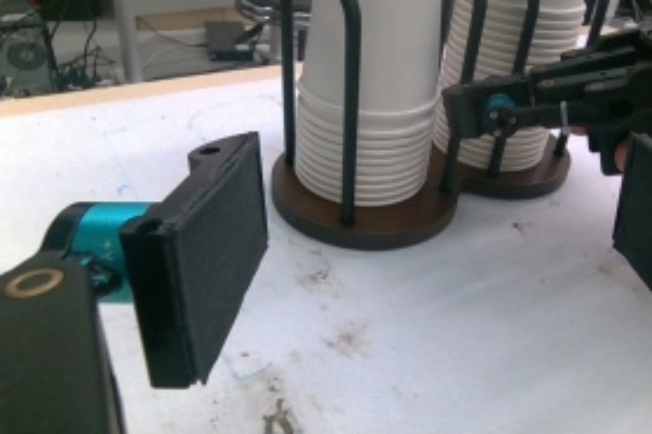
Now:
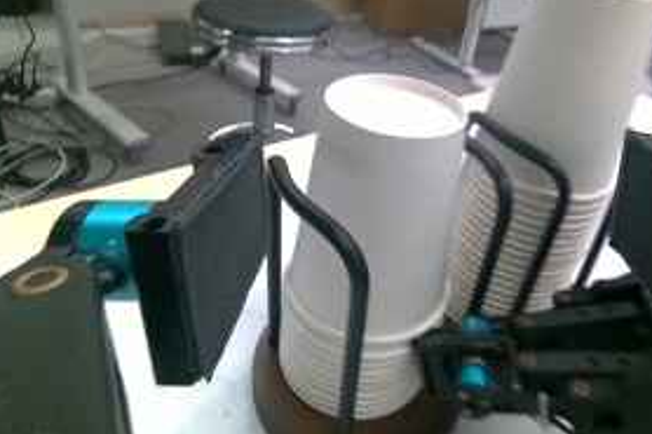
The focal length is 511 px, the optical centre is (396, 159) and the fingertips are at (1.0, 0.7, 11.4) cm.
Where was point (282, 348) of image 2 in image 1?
[297, 156]
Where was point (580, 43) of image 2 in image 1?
out of view
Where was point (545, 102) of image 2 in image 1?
out of view
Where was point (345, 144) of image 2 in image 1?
out of view
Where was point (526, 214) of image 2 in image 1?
[502, 30]
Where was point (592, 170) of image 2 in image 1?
out of view
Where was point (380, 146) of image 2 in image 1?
out of view
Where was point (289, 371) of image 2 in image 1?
[302, 170]
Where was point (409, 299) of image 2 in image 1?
[407, 67]
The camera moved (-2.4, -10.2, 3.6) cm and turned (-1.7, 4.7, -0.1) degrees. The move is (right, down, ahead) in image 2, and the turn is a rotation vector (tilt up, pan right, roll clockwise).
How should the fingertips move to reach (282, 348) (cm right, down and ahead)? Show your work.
Match in image 1: (297, 156)
Lens distortion: small
With the camera's turn undone = (297, 156) rotated by (1.7, -4.7, 0.1) degrees = (253, 140)
Disparity in y = 140 - 348 = -208 px
Pixels from centre = 140 - 159 = -19 px
Depth = (focal length * move down - pixels from centre * move ahead) / disparity = (511 * (-10.2) - (-19) * 3.6) / (-208) = (-5212.2 - (-68.4)) / (-208) = -5143.8 / (-208) = 24.7 cm
Right of the camera = (x - centre x) * depth / focal length = (282 - 396) * 24.7 / 511 = -5.5 cm
Down from the camera = (y - centre y) * depth / focal length = (348 - 159) * 24.7 / 511 = 9.1 cm
Offset = (right, down, depth) - fingertips = (-5.5, 9.1, 24.7) - (1.0, 0.7, 11.4) = (-6.5, 8.4, 13.3) cm
Between the fingers? no
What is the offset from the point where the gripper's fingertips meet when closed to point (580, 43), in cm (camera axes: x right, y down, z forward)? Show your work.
Match in image 1: out of view, so can't triangulate
Depth by eye: about 20.5 cm
Right of the camera = (x - centre x) * depth / focal length = (580 - 396) * 20.5 / 511 = 7.4 cm
Down from the camera = (y - centre y) * depth / focal length = (43 - 159) * 20.5 / 511 = -4.7 cm
Offset = (right, down, depth) - fingertips = (7.4, -4.7, 20.5) - (1.0, 0.7, 11.4) = (6.4, -5.4, 9.1) cm
Between the fingers? no
